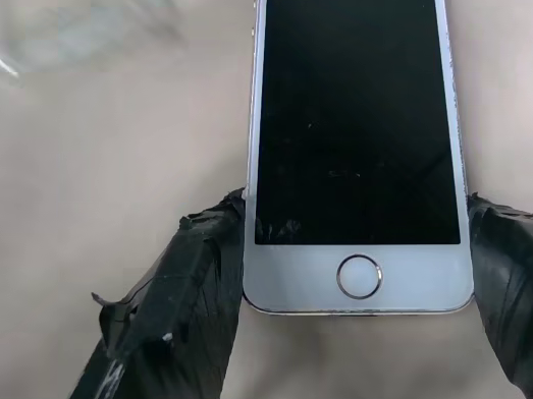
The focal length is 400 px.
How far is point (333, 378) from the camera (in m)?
0.097
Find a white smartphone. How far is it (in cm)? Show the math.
Position in the image: (356, 229)
Edge pixels: (251, 128), (458, 128)
Apparent size = 458 - 251 = 207 px
Real size: about 5.4 cm
Depth = focal length * real size / apparent size = 400 * 5.4 / 207 = 10.4 cm
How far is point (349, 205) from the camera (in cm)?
10.0
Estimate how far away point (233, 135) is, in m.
0.120
